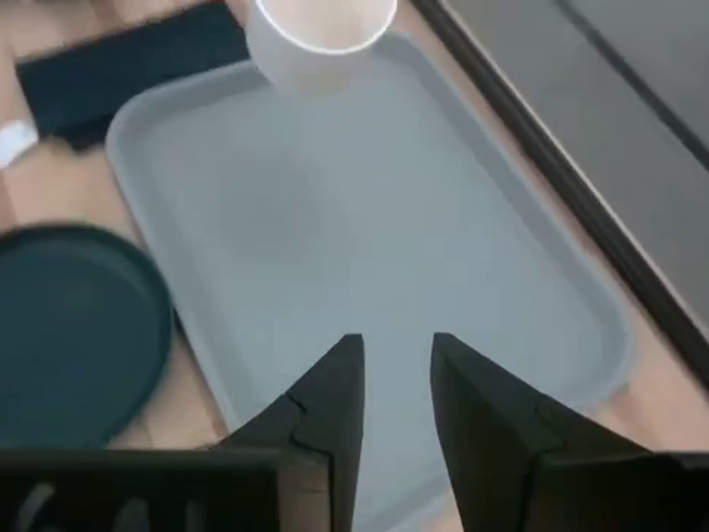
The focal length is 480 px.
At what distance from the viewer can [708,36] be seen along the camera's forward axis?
214.1cm

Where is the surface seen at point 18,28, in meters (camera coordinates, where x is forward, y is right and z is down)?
(0.504, -0.356, -0.251)

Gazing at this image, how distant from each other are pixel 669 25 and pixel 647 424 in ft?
7.858

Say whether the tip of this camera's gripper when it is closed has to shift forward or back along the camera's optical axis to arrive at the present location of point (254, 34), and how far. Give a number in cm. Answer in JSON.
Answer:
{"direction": "forward", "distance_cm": 18.2}

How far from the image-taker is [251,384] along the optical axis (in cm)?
38.4

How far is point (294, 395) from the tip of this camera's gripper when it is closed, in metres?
0.040

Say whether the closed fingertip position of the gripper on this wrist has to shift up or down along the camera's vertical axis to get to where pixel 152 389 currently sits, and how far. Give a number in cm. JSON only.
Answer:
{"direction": "down", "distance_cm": 7.2}

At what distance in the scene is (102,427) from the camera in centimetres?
34.1

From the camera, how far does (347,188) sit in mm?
477

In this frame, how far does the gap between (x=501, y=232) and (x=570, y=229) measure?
68mm

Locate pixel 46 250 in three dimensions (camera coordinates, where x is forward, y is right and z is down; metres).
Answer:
(0.389, -0.252, -0.013)

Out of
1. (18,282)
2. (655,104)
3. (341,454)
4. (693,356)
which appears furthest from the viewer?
(655,104)

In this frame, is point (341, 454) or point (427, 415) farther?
point (427, 415)

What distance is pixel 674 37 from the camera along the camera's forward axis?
2106 millimetres

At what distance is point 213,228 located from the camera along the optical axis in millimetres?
439

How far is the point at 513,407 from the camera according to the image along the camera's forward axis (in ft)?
0.230

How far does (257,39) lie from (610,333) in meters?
0.389

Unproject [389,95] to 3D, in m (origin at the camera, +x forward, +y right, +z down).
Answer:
(0.534, 0.039, -0.190)

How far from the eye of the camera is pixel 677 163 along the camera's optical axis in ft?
5.850

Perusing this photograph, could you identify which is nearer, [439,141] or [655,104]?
[439,141]

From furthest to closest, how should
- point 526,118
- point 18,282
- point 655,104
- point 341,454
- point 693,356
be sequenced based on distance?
point 655,104 → point 526,118 → point 693,356 → point 18,282 → point 341,454

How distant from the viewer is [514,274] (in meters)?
0.463

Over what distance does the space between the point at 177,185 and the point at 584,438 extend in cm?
44.7

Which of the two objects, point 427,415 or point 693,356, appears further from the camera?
point 693,356

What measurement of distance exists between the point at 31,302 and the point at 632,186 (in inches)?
72.80

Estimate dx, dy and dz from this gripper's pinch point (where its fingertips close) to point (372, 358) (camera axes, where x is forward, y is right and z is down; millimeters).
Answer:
(300, 6, 60)

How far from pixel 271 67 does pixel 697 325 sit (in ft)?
1.496
